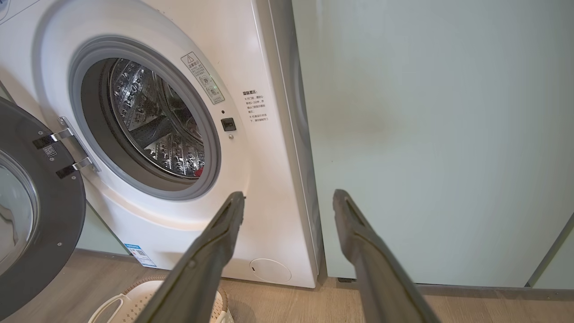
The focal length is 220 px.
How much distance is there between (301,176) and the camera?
0.397m

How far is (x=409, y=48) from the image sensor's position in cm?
26.0

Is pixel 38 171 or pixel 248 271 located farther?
pixel 248 271

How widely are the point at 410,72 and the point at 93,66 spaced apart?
53.1cm

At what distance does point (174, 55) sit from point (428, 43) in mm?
351

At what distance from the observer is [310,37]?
274 mm

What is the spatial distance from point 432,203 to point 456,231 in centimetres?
8.6

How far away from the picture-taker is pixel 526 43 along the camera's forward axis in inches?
9.18

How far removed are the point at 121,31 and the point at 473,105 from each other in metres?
0.519

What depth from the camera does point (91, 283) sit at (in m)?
0.778

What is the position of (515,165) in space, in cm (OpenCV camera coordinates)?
(34.0, 0.3, 31.1)

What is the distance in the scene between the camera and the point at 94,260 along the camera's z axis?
877 mm

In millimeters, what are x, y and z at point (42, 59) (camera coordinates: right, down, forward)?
(-453, -195, 381)

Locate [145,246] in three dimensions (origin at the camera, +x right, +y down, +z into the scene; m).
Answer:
(-0.429, 0.253, 0.664)

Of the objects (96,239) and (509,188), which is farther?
(96,239)

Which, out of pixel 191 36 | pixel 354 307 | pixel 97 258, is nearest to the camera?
pixel 191 36

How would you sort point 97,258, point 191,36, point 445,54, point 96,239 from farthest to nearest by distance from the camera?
1. point 97,258
2. point 96,239
3. point 191,36
4. point 445,54

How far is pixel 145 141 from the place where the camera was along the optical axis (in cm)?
65.3

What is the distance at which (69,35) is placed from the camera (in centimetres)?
34.8

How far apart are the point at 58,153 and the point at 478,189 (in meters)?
0.818

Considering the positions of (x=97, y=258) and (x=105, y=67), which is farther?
(x=97, y=258)

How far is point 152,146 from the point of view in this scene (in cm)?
68.0

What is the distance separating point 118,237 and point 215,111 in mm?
612
